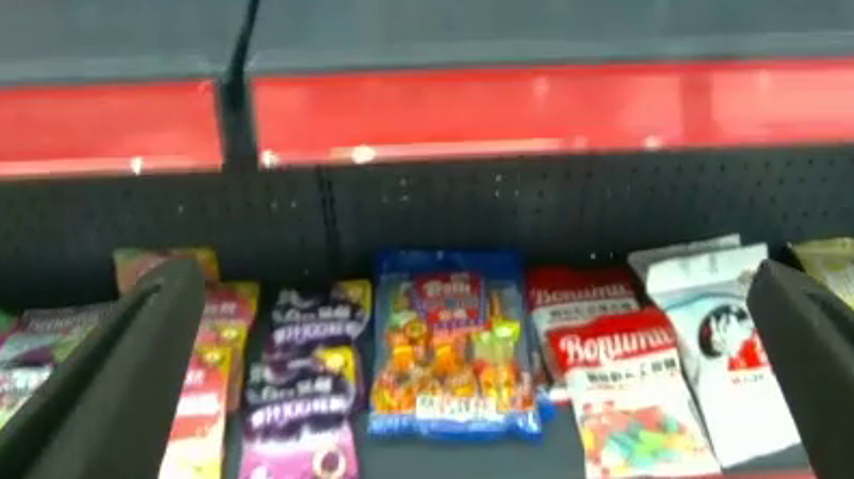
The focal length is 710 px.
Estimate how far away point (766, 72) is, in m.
0.341
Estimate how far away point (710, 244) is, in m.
0.787
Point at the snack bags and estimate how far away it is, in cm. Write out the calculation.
Position in the image: (441, 335)
Edges: (374, 345), (529, 345)
Size in pixels = 529 - 374 = 155 px
Real size: about 15.5 cm
Distance from the camera = focal length * real size / size in pixels = 710 * 15.5 / 155 = 71.0 cm
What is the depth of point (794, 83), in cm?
34.3
